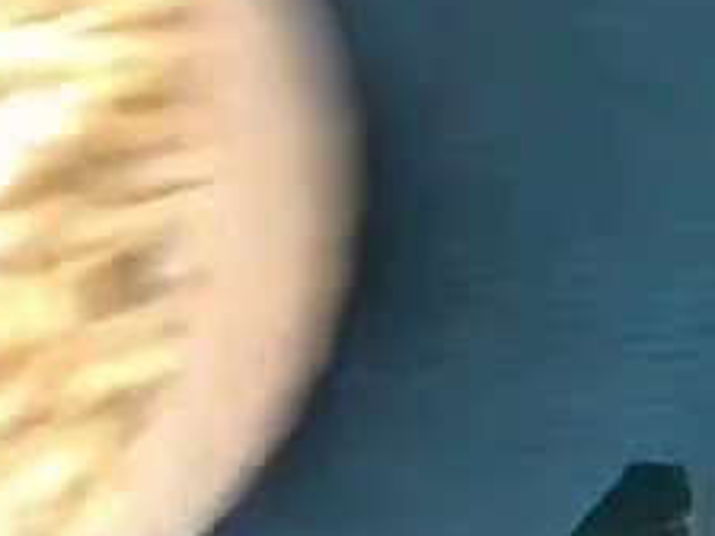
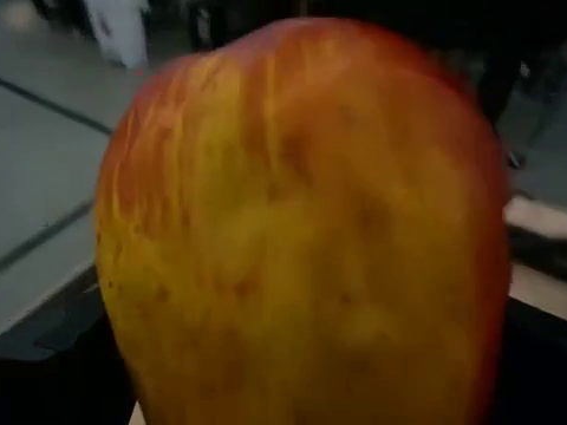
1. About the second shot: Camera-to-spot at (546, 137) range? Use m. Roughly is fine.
Approximately 2.73 metres.
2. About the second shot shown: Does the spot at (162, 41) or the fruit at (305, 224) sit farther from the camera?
The spot at (162, 41), I'd say.
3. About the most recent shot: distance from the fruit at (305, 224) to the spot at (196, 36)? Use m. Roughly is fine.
I get 3.38 metres.
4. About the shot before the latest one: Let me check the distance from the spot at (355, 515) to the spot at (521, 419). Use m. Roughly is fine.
I'd say 0.04 metres.
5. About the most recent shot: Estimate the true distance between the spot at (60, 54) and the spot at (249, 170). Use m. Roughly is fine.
Around 4.00 metres, point to point.
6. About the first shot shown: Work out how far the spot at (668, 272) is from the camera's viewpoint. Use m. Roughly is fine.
Maybe 0.16 metres.
